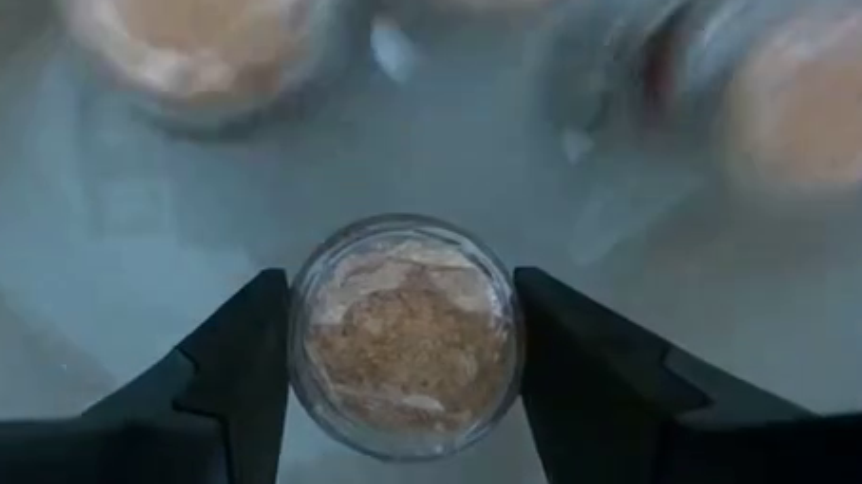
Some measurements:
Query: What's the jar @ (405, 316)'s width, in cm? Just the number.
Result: 3.5
